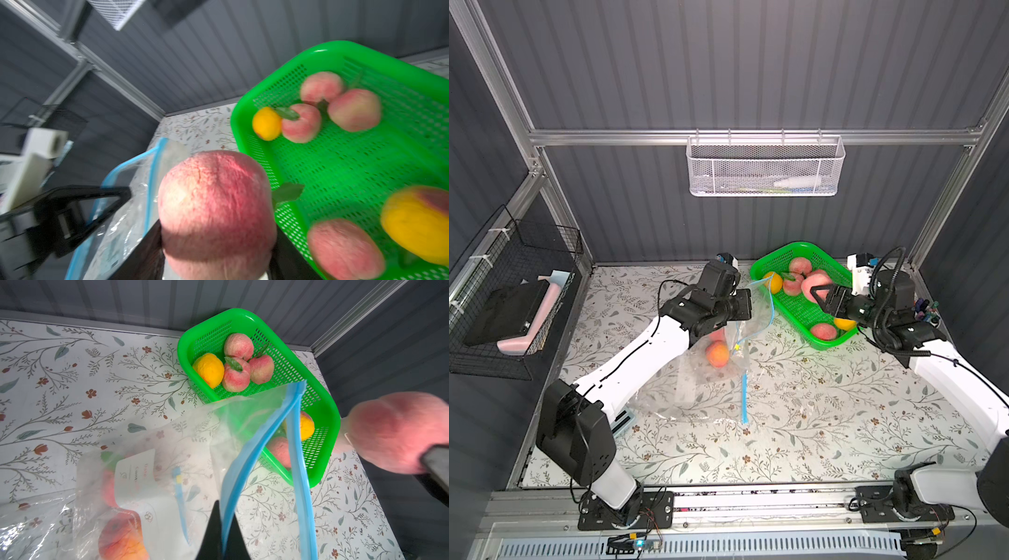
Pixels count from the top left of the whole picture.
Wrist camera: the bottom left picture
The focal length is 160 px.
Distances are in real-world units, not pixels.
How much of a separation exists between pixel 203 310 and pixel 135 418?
0.956 ft

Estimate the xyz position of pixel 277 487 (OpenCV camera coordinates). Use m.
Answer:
(0.125, 0.151, 0.372)

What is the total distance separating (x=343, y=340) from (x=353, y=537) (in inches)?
23.84

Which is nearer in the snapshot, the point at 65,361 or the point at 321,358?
the point at 65,361

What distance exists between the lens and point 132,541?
231mm

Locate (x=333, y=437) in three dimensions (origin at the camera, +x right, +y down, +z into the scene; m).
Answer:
(0.249, 0.038, 0.358)

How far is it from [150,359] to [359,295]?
25.23 inches

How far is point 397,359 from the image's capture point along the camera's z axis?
46.9 centimetres

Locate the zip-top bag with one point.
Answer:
(243,410)

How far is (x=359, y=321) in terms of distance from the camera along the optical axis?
0.540 m

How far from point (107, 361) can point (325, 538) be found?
0.614 m

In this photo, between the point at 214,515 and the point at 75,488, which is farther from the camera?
the point at 75,488

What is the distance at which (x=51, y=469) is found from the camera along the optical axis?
0.783 ft

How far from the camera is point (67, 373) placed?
28.7 cm

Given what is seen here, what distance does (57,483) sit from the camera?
0.236 m

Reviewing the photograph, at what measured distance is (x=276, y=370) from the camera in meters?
0.434

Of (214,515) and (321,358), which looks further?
(321,358)

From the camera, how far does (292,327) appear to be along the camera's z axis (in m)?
0.531
